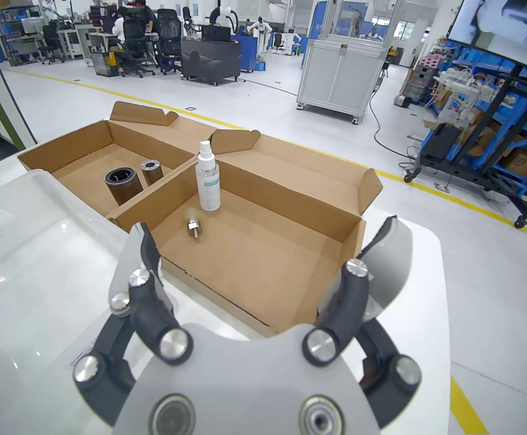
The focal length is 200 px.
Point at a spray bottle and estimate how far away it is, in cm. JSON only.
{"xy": [207, 169], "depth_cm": 32.3}
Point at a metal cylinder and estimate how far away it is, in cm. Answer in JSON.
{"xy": [123, 183], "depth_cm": 33.1}
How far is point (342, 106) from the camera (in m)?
2.65
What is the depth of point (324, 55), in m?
2.42
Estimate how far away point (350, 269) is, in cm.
8.2
